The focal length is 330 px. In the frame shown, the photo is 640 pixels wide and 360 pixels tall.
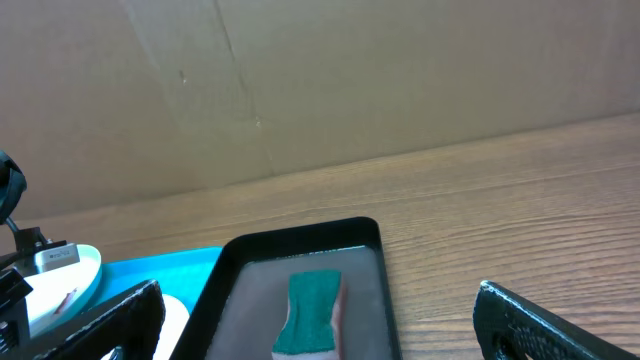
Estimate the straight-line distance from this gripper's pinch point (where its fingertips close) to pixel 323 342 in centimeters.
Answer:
18.1

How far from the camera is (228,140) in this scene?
2.057ft

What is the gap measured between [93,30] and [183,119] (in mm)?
200

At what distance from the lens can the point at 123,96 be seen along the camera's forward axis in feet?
1.967

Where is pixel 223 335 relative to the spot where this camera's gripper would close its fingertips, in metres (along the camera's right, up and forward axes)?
(-0.093, -0.121, 0.226)

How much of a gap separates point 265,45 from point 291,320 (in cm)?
43.4

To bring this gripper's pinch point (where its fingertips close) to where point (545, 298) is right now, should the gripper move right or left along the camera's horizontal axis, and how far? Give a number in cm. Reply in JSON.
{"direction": "right", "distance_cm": 19.7}

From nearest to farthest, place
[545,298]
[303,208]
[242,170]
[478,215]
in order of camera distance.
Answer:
1. [545,298]
2. [478,215]
3. [303,208]
4. [242,170]

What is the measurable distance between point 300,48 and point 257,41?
0.236ft

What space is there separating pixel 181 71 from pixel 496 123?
0.564 meters

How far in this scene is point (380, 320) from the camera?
29.6 cm

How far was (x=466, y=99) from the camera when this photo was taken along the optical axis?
0.556m

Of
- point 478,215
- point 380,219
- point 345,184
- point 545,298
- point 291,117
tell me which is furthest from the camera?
point 291,117

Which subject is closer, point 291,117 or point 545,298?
point 545,298

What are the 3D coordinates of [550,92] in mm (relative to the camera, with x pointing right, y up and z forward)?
(392, 145, 540)

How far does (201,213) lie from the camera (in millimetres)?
579

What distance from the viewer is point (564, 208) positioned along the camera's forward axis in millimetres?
373

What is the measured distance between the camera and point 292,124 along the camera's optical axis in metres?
0.602

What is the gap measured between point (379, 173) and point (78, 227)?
612 mm

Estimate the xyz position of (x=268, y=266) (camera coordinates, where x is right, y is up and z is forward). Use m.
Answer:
(-0.060, -0.109, 0.401)

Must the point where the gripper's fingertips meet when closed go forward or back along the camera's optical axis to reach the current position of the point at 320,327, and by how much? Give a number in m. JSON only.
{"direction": "forward", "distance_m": 0.169}

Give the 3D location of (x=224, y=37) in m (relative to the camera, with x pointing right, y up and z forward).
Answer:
(-0.153, 0.234, 0.535)

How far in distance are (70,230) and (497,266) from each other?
0.754 m

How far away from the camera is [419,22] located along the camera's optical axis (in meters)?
0.503

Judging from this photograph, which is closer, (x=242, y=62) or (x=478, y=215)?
(x=478, y=215)

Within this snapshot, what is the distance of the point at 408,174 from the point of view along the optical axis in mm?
533
